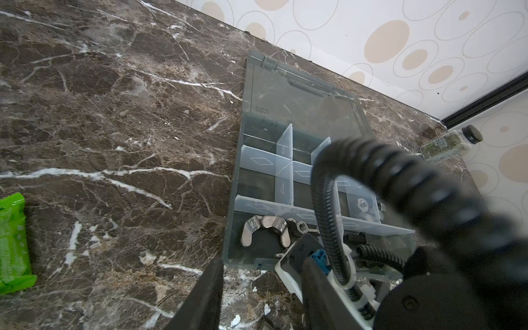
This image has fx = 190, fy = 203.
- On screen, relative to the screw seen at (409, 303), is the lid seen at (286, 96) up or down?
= up
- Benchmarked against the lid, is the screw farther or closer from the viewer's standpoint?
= closer
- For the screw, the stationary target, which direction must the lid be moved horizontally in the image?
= right
